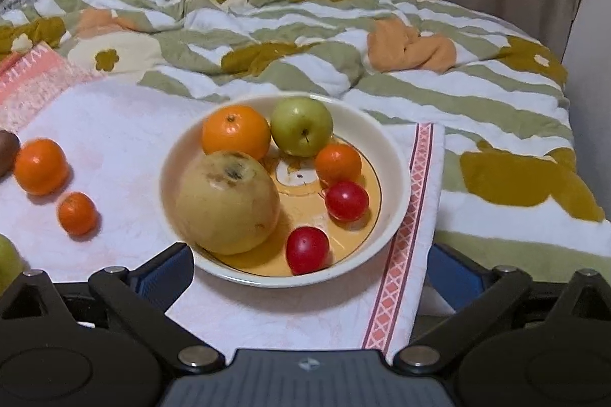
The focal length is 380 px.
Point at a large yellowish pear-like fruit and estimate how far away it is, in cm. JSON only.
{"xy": [227, 203], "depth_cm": 23.4}
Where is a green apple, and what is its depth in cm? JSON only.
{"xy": [300, 121], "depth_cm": 30.9}
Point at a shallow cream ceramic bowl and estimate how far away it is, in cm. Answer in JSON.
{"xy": [354, 125], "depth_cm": 34.3}
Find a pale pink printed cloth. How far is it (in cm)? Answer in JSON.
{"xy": [115, 130], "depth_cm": 37.5}
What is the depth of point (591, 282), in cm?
7.0
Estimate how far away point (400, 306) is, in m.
0.23
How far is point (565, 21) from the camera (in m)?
0.99
